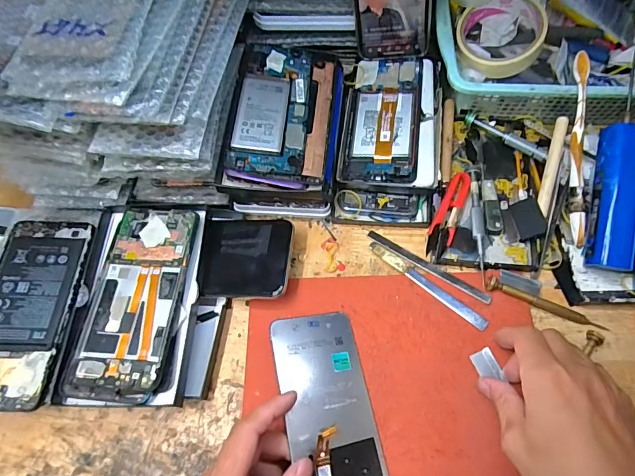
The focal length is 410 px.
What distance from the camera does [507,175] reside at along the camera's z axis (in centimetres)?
41.0

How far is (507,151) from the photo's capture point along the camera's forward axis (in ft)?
1.396

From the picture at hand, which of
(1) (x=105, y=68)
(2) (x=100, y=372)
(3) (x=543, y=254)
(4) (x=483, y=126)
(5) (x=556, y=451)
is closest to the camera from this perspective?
(5) (x=556, y=451)

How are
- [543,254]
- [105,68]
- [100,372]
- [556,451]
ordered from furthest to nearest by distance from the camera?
[543,254], [100,372], [105,68], [556,451]

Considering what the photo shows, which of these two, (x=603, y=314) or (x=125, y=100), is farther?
(x=603, y=314)

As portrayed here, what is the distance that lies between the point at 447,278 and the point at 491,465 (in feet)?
0.509

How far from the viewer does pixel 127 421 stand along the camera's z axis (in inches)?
14.15

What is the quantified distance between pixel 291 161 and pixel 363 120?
0.333ft

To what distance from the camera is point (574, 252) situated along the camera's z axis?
379mm

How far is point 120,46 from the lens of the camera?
300 mm

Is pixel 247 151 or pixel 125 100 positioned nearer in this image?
pixel 125 100

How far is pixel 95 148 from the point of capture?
0.347 m

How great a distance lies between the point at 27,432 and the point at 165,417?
114mm

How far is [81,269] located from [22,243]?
0.060m

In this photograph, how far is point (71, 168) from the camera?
398mm

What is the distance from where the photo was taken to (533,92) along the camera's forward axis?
37.9 cm

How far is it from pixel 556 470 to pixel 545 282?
180mm

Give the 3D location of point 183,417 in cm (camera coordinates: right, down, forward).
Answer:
(-11.1, 15.0, 35.5)

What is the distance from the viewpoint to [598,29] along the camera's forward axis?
43.1 cm

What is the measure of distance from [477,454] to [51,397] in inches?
13.35

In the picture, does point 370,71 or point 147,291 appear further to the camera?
point 370,71

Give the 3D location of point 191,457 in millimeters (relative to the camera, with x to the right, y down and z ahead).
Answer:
(-101, 177, 342)

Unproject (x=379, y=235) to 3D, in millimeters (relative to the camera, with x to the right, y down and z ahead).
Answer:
(63, -3, 412)
